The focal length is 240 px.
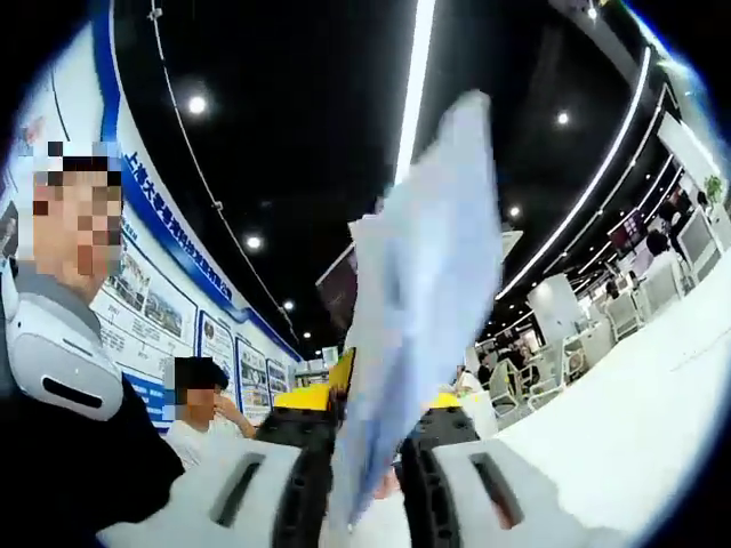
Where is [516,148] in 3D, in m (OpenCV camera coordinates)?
(1.814, -1.543, 2.166)

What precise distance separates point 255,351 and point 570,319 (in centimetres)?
635.7

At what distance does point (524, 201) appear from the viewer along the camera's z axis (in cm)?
294.0

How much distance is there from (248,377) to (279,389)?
4.029ft

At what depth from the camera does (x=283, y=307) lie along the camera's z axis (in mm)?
3985

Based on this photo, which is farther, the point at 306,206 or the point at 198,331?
the point at 306,206

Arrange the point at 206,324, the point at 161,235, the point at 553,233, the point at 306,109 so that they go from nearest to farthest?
the point at 161,235 < the point at 306,109 < the point at 206,324 < the point at 553,233

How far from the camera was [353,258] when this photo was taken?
40.14 inches

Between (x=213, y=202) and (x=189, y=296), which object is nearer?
(x=189, y=296)

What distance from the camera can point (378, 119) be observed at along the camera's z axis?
71.45 inches

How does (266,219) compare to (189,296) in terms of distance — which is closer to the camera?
(189,296)

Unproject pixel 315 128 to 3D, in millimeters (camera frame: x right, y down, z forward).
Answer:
(-439, -1303, 1782)

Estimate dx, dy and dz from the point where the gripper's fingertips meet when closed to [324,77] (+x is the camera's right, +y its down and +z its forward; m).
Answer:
(-0.336, -1.641, 1.263)

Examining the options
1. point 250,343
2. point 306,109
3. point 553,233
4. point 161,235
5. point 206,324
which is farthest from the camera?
point 553,233

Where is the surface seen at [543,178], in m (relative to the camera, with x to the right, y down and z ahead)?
(2.573, -1.433, 2.572)

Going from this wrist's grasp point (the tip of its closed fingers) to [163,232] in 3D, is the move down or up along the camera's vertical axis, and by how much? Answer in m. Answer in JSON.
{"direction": "up", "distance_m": 0.400}

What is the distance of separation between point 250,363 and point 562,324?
6158 mm

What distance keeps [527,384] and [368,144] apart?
4366 mm

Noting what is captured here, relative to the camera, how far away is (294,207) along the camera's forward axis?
2459mm

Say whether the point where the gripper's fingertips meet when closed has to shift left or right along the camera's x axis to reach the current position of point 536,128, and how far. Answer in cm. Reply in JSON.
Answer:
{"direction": "right", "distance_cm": 199.6}

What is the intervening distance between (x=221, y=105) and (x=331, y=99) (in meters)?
0.949

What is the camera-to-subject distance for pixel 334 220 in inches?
108.07

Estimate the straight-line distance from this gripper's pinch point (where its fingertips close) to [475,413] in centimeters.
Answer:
216.0

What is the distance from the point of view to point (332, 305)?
1.150m

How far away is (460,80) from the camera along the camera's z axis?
1490 mm

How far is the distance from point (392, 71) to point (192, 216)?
2.247 m

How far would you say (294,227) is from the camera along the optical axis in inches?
105.85
